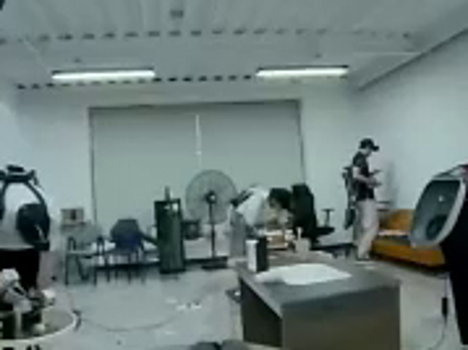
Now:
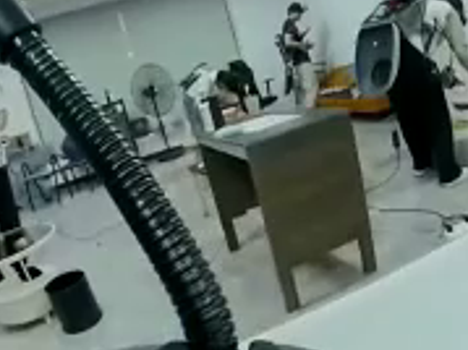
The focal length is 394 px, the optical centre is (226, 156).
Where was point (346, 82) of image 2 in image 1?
[405, 227]
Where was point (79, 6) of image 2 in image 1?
[161, 102]
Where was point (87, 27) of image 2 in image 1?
[164, 121]
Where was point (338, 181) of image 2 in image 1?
out of view
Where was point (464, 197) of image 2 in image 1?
out of view
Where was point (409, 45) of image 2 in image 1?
out of view
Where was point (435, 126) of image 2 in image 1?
out of view
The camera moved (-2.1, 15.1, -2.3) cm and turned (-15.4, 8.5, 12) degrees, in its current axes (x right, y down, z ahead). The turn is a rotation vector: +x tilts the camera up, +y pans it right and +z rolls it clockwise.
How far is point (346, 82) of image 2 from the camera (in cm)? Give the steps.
In image 1: (405, 227)
Lens distortion: too large to triangulate
Depth by eye ~ 489.6 cm
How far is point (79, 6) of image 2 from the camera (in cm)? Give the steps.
In image 1: (161, 102)
Lens distortion: too large to triangulate
Depth by eye ~ 449.5 cm
